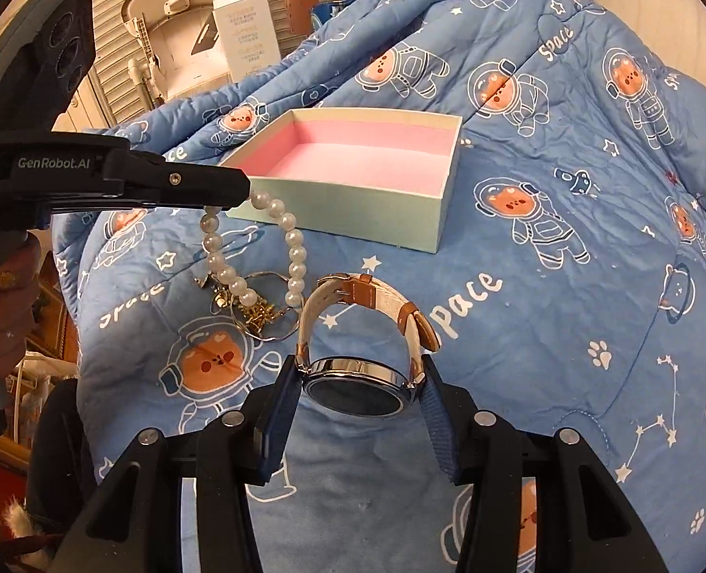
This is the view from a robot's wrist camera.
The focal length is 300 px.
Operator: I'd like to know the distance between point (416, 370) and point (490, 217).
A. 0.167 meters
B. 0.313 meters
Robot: A. 0.167 meters
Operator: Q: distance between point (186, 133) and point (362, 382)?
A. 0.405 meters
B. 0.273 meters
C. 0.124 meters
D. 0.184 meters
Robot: A. 0.405 meters
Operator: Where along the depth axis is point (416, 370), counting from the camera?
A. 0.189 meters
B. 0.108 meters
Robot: B. 0.108 meters
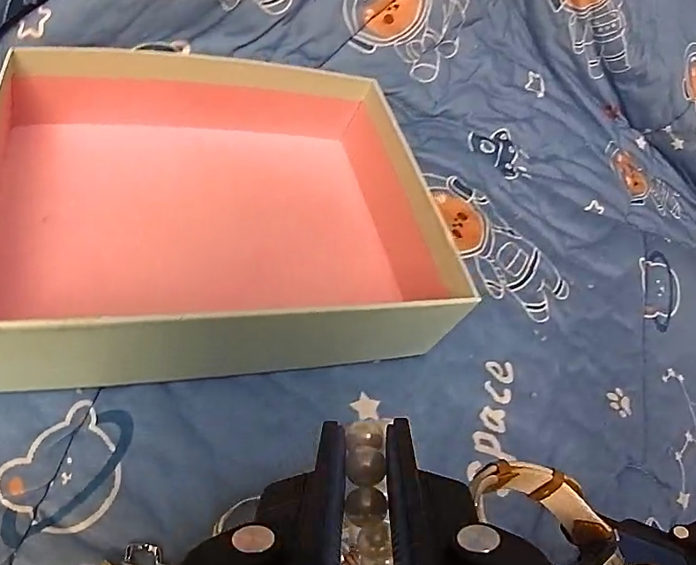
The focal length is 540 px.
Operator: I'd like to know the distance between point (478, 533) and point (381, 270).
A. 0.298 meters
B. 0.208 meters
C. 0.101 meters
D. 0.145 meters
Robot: B. 0.208 meters
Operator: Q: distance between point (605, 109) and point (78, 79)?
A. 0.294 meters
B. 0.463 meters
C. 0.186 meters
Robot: B. 0.463 meters
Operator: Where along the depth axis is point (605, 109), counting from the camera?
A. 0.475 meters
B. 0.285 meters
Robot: A. 0.475 meters
